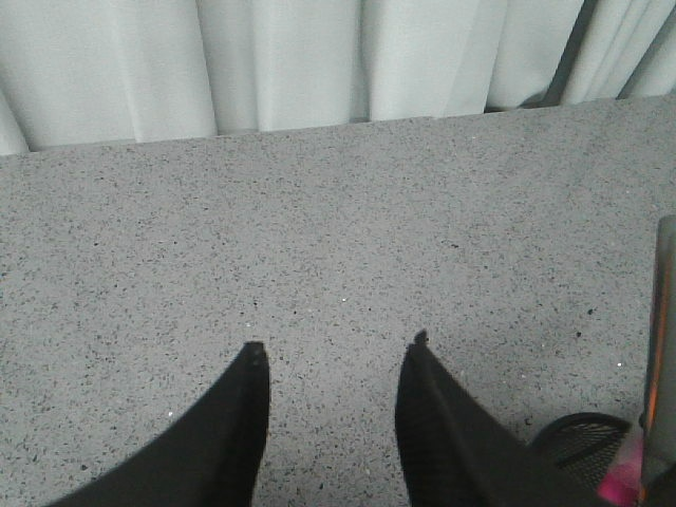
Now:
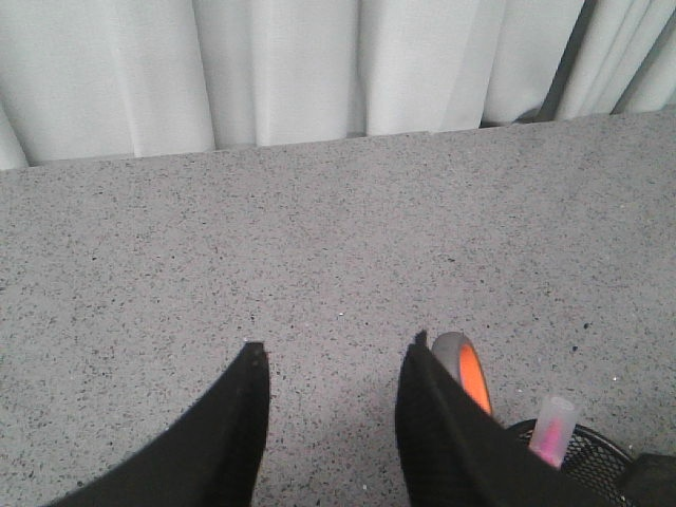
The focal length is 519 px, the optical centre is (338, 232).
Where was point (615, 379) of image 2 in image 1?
[619, 365]
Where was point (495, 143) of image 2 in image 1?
[500, 128]
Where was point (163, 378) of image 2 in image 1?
[166, 363]
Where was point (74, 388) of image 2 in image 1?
[77, 373]
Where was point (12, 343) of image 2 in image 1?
[14, 328]
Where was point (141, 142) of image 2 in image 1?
[141, 127]
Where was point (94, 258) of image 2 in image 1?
[96, 243]
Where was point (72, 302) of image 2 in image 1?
[74, 288]
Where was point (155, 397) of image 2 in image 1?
[158, 382]
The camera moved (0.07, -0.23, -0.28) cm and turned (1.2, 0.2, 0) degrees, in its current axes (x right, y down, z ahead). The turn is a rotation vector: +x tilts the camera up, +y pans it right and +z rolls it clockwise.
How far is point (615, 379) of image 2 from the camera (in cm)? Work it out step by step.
Same point in image 1: (619, 365)
Lens distortion: small
Corrected for the turn = (619, 365) rotated by (-1.2, -0.2, 0) degrees = (618, 376)
Parallax in x = 618 − 615 = 3 px, too small to triangulate
Depth ≈ 37.6 cm
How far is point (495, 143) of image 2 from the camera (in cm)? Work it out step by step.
Same point in image 1: (500, 128)
Lens distortion: small
Corrected for the turn = (500, 128) rotated by (-1.2, -0.2, 0) degrees = (497, 139)
Parallax in y = 139 − 143 = -4 px, too small to triangulate
Depth ≈ 54.4 cm
